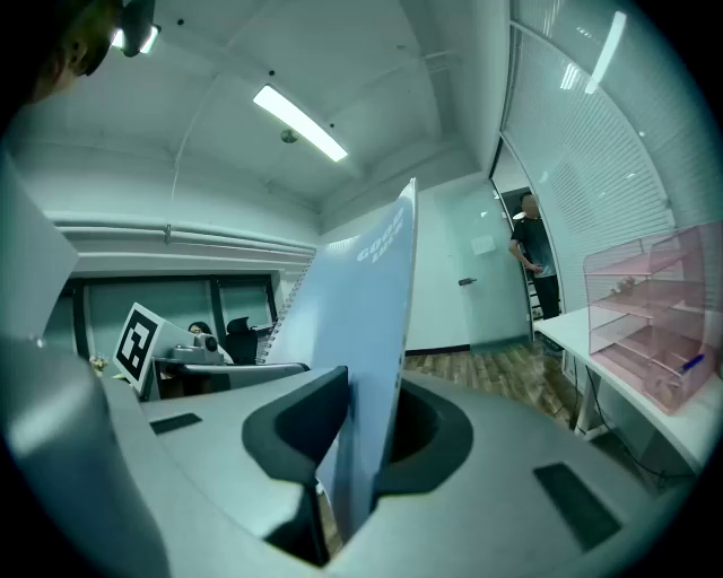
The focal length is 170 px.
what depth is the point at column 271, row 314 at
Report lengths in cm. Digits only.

248

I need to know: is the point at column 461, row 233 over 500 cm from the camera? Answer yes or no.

no

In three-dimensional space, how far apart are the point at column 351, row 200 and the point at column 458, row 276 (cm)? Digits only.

226

